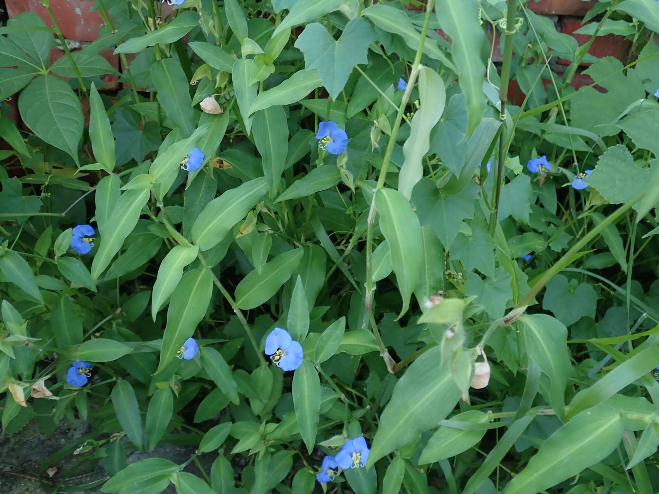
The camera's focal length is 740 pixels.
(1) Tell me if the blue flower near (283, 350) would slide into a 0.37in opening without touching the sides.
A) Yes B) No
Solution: B
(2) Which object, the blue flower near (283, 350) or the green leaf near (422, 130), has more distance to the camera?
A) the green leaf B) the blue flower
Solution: B
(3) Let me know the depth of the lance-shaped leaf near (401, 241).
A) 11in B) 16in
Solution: B
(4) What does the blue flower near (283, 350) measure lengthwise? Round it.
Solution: 1in.
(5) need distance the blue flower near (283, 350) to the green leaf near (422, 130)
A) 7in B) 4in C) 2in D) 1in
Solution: A
